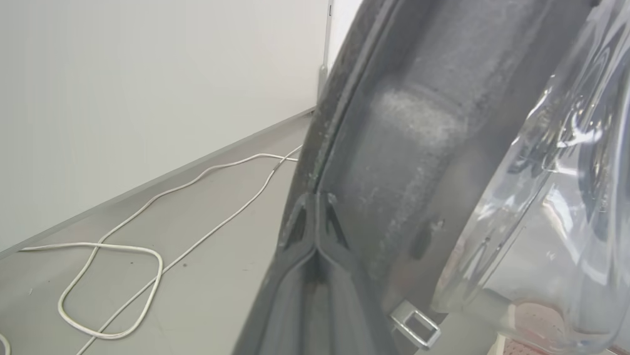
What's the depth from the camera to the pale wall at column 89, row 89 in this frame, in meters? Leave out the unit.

0.680

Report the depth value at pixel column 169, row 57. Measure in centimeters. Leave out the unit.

78.0

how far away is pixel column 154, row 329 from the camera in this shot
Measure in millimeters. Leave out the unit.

610

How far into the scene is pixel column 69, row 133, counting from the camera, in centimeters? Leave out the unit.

68.6

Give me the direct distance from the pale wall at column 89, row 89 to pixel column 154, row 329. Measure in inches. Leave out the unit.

20.7

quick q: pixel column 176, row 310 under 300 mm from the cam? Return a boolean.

false

